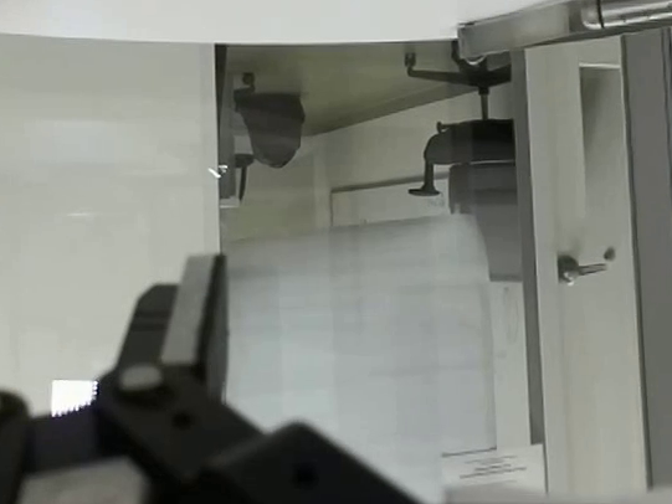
[request] What is the direct line distance between the surface at <637, 193> and the surface at <328, 204>?
[reply] 303.8 centimeters
[request] So how far away from us is the surface at <581, 274> in this picture?
[reply] 336.9 centimeters
[request] Is the surface at <95, 230> set back farther from the camera than the surface at <328, 204>?
[reply] no
[request] Camera-to-surface at <109, 426> range?
[reply] 11.0 centimeters
[request] Checking: how far is the surface at <637, 193> from my camera right now?
[reply] 87.2 centimeters
[request] For this image, determine the depth of the surface at <657, 162>.
[reply] 84.2 centimeters
